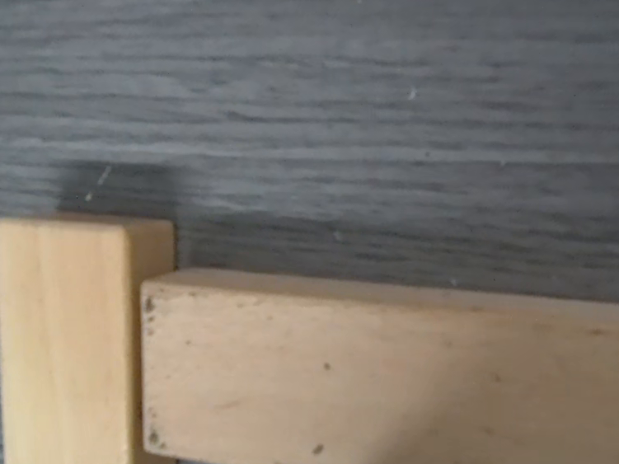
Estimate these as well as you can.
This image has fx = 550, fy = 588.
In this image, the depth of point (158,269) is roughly 111 millimetres.
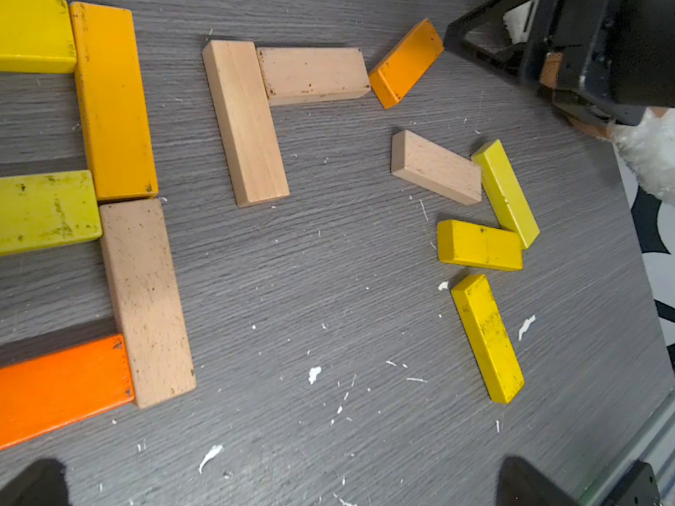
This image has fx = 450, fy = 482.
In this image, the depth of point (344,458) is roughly 283 millimetres.
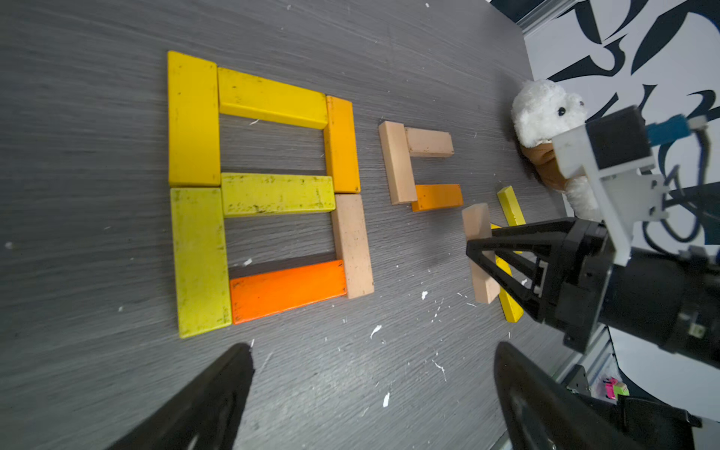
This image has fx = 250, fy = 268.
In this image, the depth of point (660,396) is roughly 556 millimetres.
